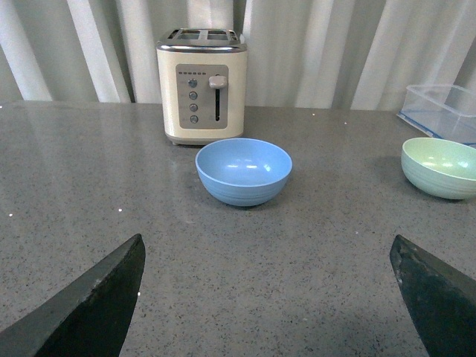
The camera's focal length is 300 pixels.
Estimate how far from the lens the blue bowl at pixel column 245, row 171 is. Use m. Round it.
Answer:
0.48
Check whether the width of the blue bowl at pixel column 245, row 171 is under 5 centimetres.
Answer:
no
